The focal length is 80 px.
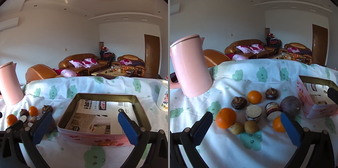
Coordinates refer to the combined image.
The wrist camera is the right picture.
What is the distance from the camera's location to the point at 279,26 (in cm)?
343.8

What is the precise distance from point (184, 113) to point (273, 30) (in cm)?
490.3

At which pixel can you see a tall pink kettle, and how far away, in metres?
(188,67), 0.197 metres

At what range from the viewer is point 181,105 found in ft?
0.634

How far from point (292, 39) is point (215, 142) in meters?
4.639

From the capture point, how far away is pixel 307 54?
276.3 cm

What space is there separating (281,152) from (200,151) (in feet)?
0.508

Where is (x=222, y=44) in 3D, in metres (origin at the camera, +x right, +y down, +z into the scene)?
(-0.973, -1.275, 2.253)

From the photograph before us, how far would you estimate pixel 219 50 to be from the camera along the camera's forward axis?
2.236 meters

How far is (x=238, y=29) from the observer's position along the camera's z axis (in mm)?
2546

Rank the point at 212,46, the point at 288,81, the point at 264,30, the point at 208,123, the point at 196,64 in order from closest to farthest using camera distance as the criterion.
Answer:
the point at 208,123 → the point at 196,64 → the point at 288,81 → the point at 212,46 → the point at 264,30

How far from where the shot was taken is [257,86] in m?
0.284

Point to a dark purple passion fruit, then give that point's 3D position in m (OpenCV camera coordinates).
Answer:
(290, 105), at (0.077, 0.043, 0.152)

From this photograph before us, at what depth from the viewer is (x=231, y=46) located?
236.0cm

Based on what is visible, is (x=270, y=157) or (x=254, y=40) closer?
(x=270, y=157)

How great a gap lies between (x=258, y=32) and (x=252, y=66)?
404.3 centimetres

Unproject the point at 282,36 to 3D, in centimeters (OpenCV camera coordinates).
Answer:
(157.6, -256.9, 365.7)

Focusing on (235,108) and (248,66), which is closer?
(235,108)

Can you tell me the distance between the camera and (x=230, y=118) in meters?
0.137
